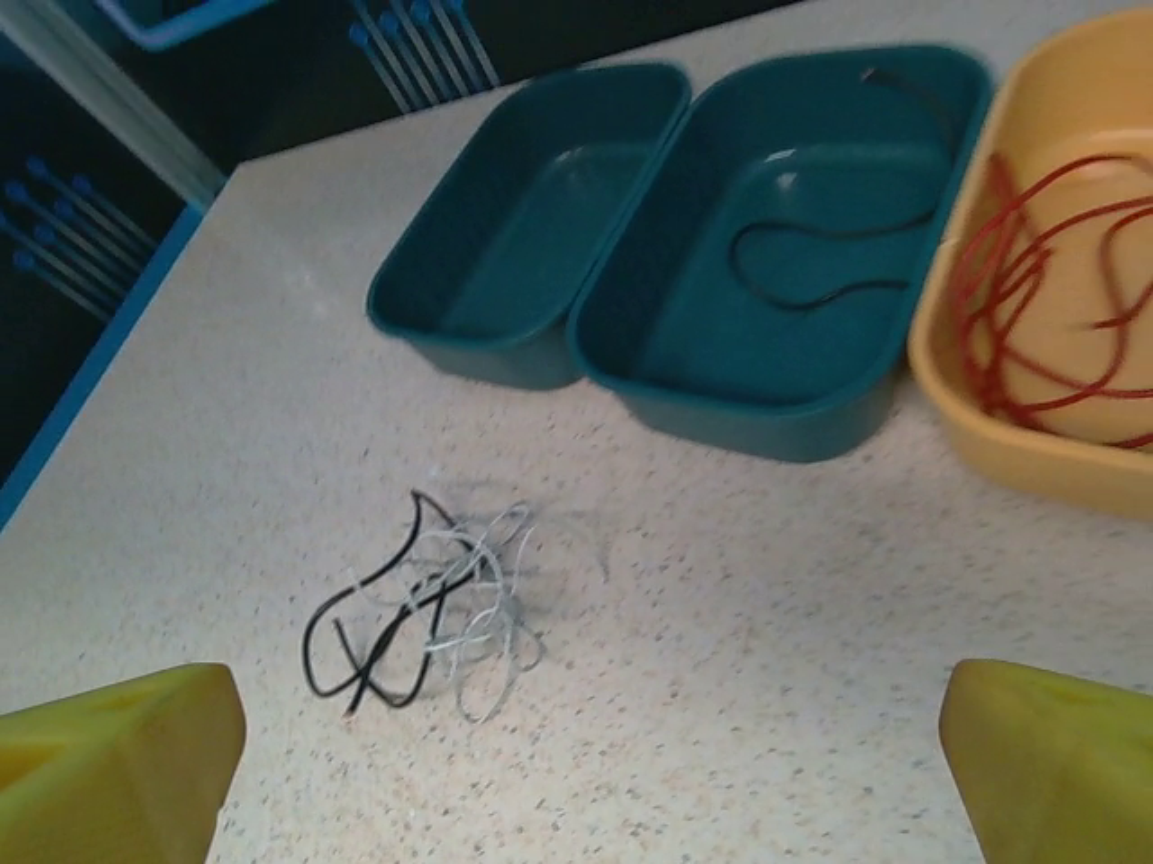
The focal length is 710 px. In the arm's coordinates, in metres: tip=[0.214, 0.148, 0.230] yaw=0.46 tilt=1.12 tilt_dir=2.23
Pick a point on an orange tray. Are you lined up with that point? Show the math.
Orange tray: at (1045, 465)
Going straight down, the gripper lands at: (820, 850)
Error right in the picture ≈ 0.109 m
Error up in the picture ≈ 0.112 m
Picture right, in the arm's axes = (cos(yaw), sin(yaw)) = (cos(0.46), sin(0.46)) = (0.896, 0.444)
Picture up, in the arm's axes = (-sin(yaw), cos(yaw)) = (-0.444, 0.896)
Move = error right × picture right + error up × picture up = 0.109 × (0.896, 0.444) + 0.112 × (-0.444, 0.896) = (0.048, 0.149) m
Target = tip + move = (0.214, 0.148) + (0.048, 0.149) = (0.262, 0.297) m
Length of the move = √(0.048² + 0.149²) = 0.157 m
Lined up (within 0.02 m)? 0.157 ≥ 0.02, so no
